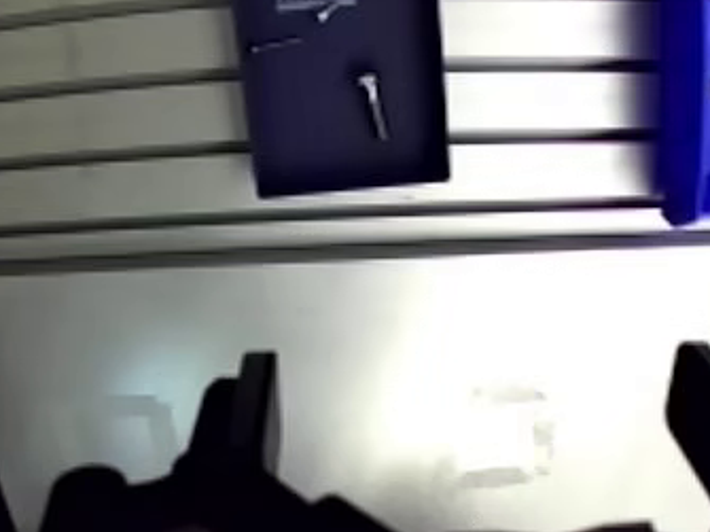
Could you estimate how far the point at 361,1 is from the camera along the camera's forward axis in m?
0.496

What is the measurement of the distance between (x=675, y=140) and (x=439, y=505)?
343mm

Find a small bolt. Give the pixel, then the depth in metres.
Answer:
(371, 96), 0.508 metres

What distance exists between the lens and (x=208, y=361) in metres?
0.592

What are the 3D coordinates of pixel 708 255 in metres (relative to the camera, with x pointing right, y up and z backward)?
(0.264, 0.008, -0.566)

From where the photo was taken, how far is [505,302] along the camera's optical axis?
57.6 centimetres

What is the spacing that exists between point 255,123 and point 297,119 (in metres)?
0.028

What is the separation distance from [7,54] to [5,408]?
0.277 metres

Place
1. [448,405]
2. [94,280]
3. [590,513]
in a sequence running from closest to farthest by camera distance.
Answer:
[94,280] < [448,405] < [590,513]

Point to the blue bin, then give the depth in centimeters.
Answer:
(685,132), 49.3 centimeters

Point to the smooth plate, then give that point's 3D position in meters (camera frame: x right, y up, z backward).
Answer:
(501, 333), at (0.106, -0.049, -0.586)

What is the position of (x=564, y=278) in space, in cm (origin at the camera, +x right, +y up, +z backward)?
(15.0, -0.9, -57.0)

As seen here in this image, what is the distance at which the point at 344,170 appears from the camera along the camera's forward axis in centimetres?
54.0

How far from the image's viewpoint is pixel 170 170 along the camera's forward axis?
54.2 cm

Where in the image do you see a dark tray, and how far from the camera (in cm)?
(291, 132), 52.8 cm

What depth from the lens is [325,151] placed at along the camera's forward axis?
535mm

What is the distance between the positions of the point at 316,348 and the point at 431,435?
0.383 ft

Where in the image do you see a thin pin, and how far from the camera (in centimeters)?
[280, 43], 50.1 centimeters

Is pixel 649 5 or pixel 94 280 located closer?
pixel 649 5

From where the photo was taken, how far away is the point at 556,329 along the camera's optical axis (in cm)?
58.5

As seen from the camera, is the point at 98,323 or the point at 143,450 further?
the point at 143,450

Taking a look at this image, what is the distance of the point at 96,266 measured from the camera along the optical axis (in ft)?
1.838
